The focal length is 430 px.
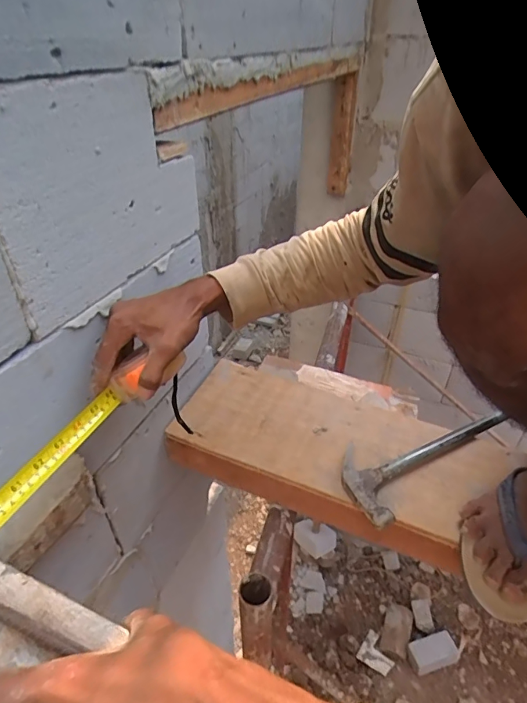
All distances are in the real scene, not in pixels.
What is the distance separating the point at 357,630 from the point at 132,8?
95.41 inches

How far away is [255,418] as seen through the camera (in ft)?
2.199

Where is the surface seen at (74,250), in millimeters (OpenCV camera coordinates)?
(-181, -97, 412)

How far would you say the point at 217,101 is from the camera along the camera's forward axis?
584 millimetres

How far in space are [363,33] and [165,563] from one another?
1289mm

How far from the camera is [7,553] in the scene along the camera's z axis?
1.235 feet

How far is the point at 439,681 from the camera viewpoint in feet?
6.118

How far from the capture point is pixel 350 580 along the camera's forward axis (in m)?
2.274

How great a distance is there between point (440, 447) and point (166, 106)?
21.77 inches

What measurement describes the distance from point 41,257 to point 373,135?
46.40 inches

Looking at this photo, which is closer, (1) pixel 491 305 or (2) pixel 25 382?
(1) pixel 491 305

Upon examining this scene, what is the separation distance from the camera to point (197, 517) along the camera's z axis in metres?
0.891

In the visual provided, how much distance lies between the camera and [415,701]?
70.80 inches

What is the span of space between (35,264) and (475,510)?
0.540 meters

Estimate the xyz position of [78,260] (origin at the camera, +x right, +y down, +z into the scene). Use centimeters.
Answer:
(-18.0, -8.8, 41.9)

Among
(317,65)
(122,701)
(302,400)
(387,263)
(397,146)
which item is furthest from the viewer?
(397,146)

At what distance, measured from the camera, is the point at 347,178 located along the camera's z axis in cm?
134.5

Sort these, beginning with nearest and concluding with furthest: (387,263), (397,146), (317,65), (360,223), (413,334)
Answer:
1. (387,263)
2. (360,223)
3. (317,65)
4. (397,146)
5. (413,334)

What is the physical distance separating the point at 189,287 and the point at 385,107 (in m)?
1.082

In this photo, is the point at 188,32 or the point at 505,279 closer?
the point at 505,279

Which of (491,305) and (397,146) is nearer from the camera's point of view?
(491,305)

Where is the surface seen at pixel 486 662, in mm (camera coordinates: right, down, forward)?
(1006, 1399, 1928)

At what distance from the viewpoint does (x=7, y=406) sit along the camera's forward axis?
38.7 cm
